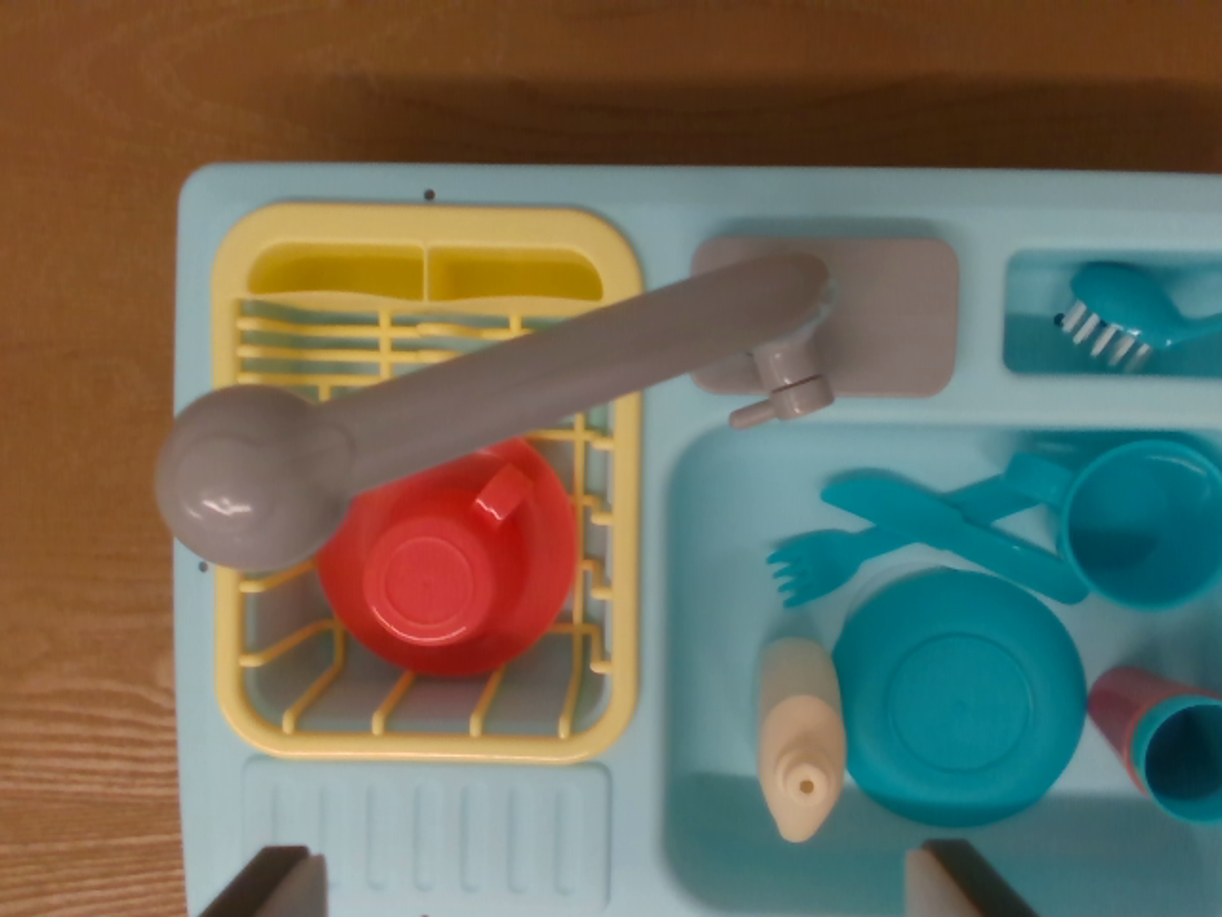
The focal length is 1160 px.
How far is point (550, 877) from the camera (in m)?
0.403
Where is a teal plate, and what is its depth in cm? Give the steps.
Position in the image: (955, 696)
Edges: (947, 570), (979, 824)
Size in pixels = sqrt((979 - 947)^2 + (824 - 570)^2) = 256 px
Real size ≈ 9.8 cm
Distance = focal length * real size / size in pixels = 1160 * 9.8 / 256 = 44.4 cm
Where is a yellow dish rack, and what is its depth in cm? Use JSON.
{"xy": [430, 237], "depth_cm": 38.6}
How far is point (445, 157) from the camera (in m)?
0.491
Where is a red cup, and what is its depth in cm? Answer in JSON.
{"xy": [449, 595], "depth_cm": 40.4}
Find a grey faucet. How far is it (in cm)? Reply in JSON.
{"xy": [478, 390], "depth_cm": 20.9}
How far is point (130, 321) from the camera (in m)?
0.502
